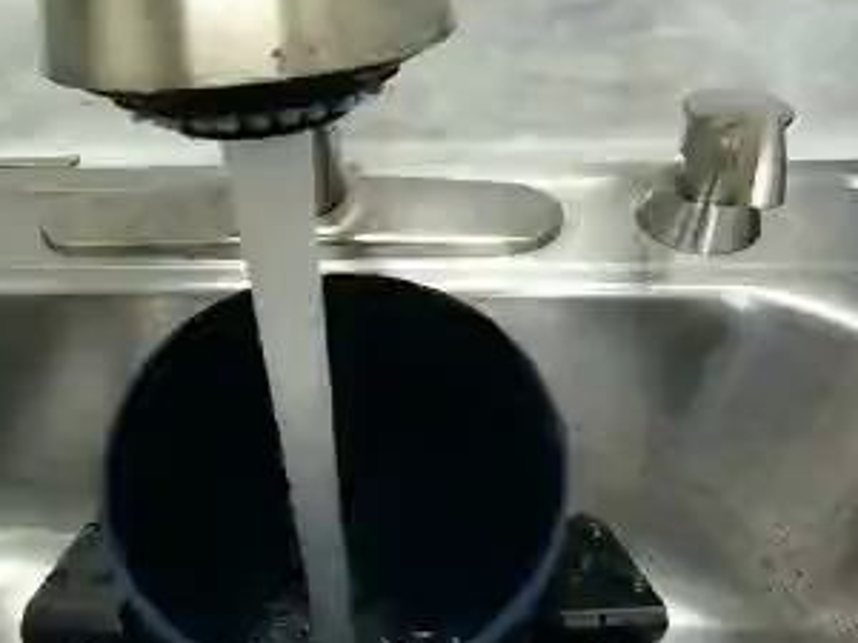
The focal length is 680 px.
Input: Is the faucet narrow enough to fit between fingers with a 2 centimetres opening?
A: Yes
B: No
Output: B
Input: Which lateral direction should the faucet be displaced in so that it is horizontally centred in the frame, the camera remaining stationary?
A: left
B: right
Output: A
